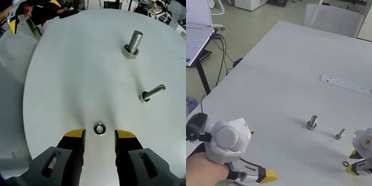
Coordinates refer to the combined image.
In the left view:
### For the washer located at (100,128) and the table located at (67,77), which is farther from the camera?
table

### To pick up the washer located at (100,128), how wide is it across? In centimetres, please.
1.9

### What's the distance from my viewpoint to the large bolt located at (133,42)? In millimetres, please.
124

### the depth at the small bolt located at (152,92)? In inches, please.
4.2

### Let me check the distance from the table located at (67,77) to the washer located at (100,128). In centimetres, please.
11.3

